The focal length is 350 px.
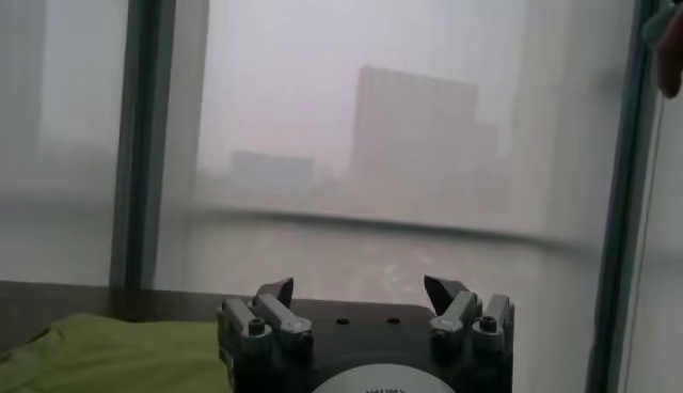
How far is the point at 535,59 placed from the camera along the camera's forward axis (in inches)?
34.96

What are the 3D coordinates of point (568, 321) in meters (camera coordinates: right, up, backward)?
(0.583, -0.309, -0.906)

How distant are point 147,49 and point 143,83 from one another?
0.078 meters

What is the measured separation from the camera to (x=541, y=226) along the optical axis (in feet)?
2.946

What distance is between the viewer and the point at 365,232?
862mm

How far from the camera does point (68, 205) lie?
77.4 centimetres

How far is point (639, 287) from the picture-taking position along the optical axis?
915mm

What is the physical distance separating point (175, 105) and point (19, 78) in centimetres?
31.3

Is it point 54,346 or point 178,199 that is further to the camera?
point 178,199

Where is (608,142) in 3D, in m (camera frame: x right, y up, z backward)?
(0.695, 0.159, -0.914)

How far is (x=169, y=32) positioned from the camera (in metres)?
0.799

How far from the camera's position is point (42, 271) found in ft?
2.494

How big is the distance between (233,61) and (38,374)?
26.85 inches

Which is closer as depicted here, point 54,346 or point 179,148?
point 54,346

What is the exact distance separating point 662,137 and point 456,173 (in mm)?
529

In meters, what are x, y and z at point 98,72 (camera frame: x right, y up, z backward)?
(-0.549, 0.292, -0.777)

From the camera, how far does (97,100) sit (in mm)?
782

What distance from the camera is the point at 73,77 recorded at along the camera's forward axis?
2.520 feet

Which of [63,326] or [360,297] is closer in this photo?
[63,326]

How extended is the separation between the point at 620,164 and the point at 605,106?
15.8 cm

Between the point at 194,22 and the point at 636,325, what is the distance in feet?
4.392
